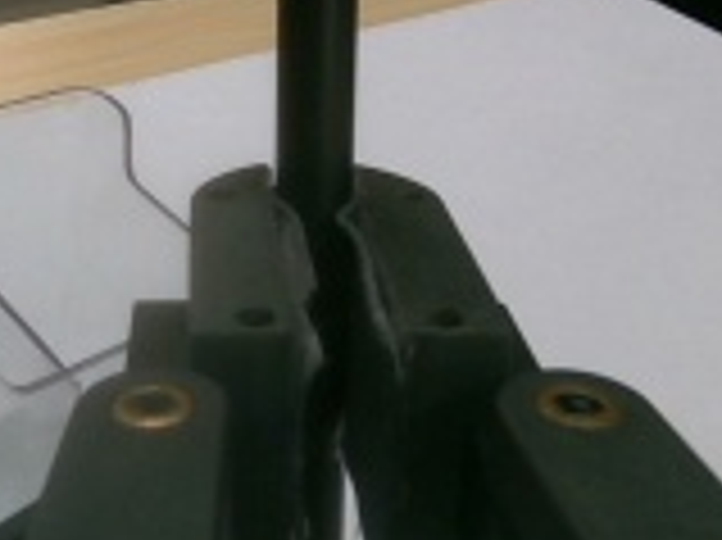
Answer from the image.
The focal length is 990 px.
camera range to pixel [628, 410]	7.5 centimetres.
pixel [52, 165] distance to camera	21.2 centimetres.
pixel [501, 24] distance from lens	58.1 centimetres.
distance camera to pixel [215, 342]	7.7 centimetres.
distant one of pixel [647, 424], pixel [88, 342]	Pixel [88, 342].
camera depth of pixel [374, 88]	47.8 centimetres.
